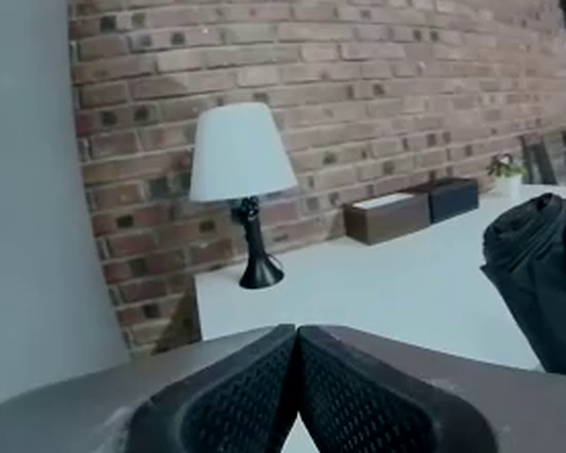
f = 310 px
**Question:** How far away does the umbrella located at (x=558, y=277) sit from the point where this was shot? I need it in centimeters. Reply in plain English.
**Answer:** The picture puts the umbrella located at (x=558, y=277) at a depth of 13.1 cm.

**Question:** Could you figure out which of the spot at pixel (x=42, y=117) and the spot at pixel (x=142, y=236) is farther away? Reply in plain English.
**Answer:** For the spot at pixel (x=42, y=117) versus the spot at pixel (x=142, y=236), the deeper object is the spot at pixel (x=142, y=236).

**Question:** Say the depth of the spot at pixel (x=183, y=115). I need it in centimeters. Reply in plain English.
**Answer:** The scene depth at the spot at pixel (x=183, y=115) is 67.1 cm.

**Question:** Estimate how far from the lens the spot at pixel (x=538, y=136) is. I need it in centimeters. Reply in plain English.
**Answer:** The camera is separated from the spot at pixel (x=538, y=136) by 109.7 cm.

**Question:** Out of the spot at pixel (x=33, y=304) and the spot at pixel (x=306, y=283), which is closer in? Reply in plain English.
**Answer:** In the depth comparison of the spot at pixel (x=33, y=304) and the spot at pixel (x=306, y=283), the closer one is the spot at pixel (x=33, y=304).

